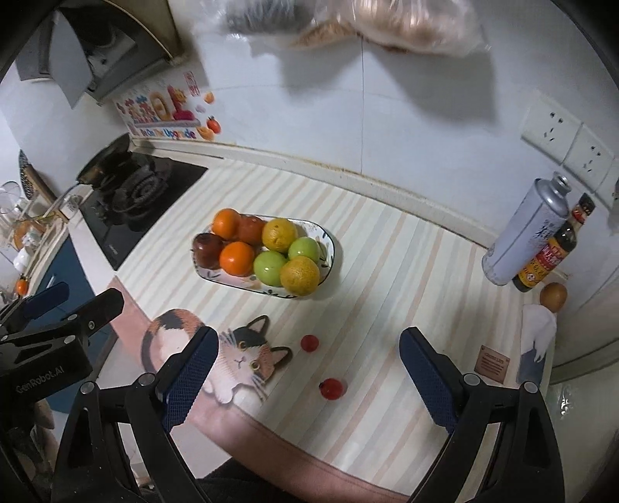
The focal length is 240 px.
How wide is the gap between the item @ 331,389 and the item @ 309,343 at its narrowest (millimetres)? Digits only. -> 50
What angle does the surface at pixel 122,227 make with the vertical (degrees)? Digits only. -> 89
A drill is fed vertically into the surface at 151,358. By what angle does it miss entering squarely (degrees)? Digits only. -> 0
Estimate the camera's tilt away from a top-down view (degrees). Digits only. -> 34
